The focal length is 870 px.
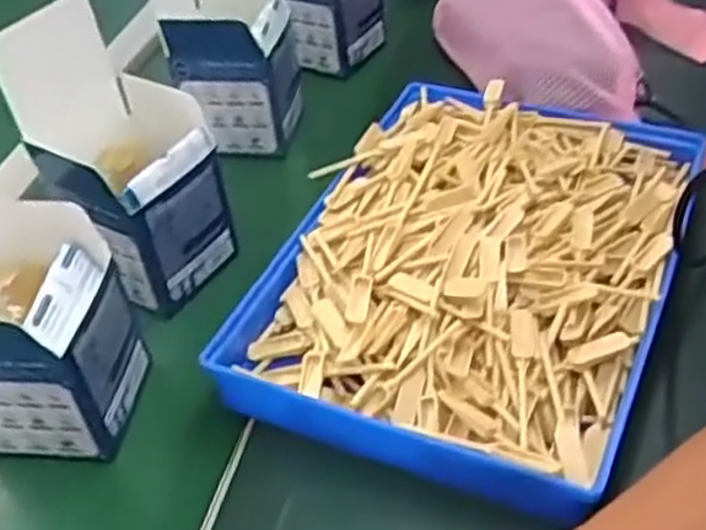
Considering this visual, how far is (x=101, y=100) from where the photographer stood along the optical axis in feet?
1.94

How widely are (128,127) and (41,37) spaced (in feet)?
0.29

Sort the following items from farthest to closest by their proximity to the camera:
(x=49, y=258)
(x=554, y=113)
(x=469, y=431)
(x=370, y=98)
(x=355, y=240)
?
(x=370, y=98) → (x=554, y=113) → (x=355, y=240) → (x=49, y=258) → (x=469, y=431)

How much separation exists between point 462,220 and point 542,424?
0.14 meters

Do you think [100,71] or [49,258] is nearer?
[49,258]

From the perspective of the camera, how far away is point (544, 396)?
46.9 cm

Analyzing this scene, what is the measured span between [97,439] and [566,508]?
261 millimetres

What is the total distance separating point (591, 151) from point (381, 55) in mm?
322

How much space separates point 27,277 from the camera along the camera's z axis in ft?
1.64

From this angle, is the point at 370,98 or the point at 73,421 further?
the point at 370,98

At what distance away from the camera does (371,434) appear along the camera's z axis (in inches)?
18.12

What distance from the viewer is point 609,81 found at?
68.2 centimetres

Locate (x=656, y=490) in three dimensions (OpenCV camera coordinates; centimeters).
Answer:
(13.7, 10.1, 38.8)

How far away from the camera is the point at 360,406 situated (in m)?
0.48

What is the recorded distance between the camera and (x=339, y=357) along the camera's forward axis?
1.651 feet

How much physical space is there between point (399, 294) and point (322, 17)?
1.159 ft

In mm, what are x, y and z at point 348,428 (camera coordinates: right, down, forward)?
(-3, 88, 471)

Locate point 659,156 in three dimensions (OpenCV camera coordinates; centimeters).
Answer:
(22.3, -7.8, 62.4)

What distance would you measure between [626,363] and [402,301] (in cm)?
13.4

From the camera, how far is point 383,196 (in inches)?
23.07

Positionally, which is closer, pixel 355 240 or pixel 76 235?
pixel 76 235

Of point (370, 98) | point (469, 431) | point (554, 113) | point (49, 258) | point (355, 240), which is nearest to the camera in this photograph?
point (469, 431)

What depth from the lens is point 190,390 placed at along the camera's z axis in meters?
0.57
